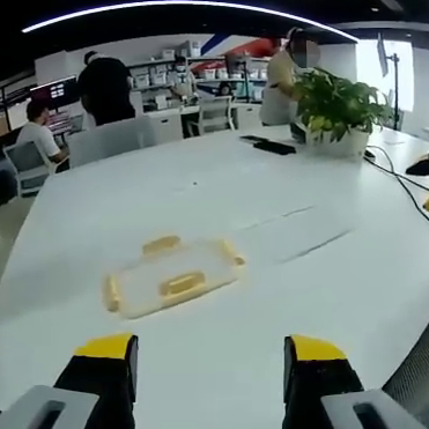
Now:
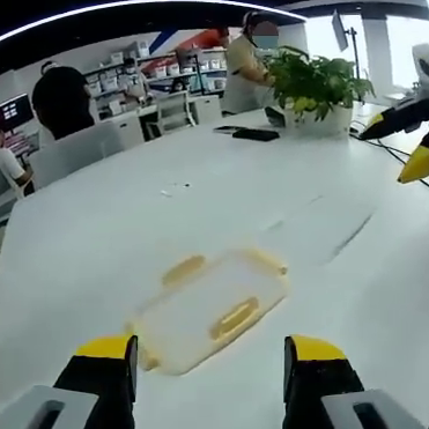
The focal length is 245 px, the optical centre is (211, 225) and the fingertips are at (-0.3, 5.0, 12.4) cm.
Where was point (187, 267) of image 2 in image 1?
[163, 243]
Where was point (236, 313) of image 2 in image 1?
[182, 280]
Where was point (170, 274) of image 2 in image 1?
[149, 245]
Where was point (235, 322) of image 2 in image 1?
[181, 287]
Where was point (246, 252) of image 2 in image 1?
[215, 242]
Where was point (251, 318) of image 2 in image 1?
[198, 289]
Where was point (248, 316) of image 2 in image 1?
[194, 286]
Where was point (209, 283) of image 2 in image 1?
[177, 260]
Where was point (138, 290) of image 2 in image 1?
[124, 256]
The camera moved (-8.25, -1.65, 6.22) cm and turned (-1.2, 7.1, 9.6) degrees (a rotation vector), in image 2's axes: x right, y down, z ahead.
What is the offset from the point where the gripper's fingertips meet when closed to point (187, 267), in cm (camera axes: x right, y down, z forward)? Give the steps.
Match in image 1: (163, 243)
Lens distortion: small
Corrected for the turn = (163, 243) rotated by (1.2, -7.1, -9.6) degrees = (134, 249)
Parallax in x = 134 − 187 = -53 px
Pixels from centre = 134 − 211 = -77 px
Depth = (focal length × move right − pixels from centre × move ahead) ÷ parallax = (245 × (-8.25) − (-77) × 6.22) ÷ (-53) = (-2021.25 − (-478.94)) ÷ (-53) = -1542.31 ÷ (-53) = 29.1 cm
Right of the camera = (x − centre x) × depth ÷ focal length = (187 − 211) × 29.1 ÷ 245 = -2.9 cm
Down from the camera = (y − centre y) × depth ÷ focal length = (267 − 225) × 29.1 ÷ 245 = 5.0 cm
Offset = (right, down, depth) − fingertips = (-2.9, 5.0, 29.1) − (-0.3, 5.0, 12.4) = (-2.6, 0.0, 16.7) cm
Between the fingers? no
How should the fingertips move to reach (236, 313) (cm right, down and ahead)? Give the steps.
Match in image 1: (182, 280)
Lens distortion: small
Corrected for the turn = (182, 280) rotated by (1.2, -7.1, -9.6) degrees = (160, 282)
Parallax in x = 160 − 236 = -76 px
Pixels from centre = 160 − 211 = -51 px
Depth = (focal length × move right − pixels from centre × move ahead) ÷ parallax = (245 × (-8.25) − (-51) × 6.22) ÷ (-76) = (-2021.25 − (-317.22)) ÷ (-76) = -1704.03 ÷ (-76) = 22.4 cm
Right of the camera ≈ 2.4 cm
Down from the camera ≈ 8.5 cm
Offset = (right, down, depth) − fingertips = (2.4, 8.5, 22.4) − (-0.3, 5.0, 12.4) = (2.7, 3.5, 10.0) cm
Between the fingers? no
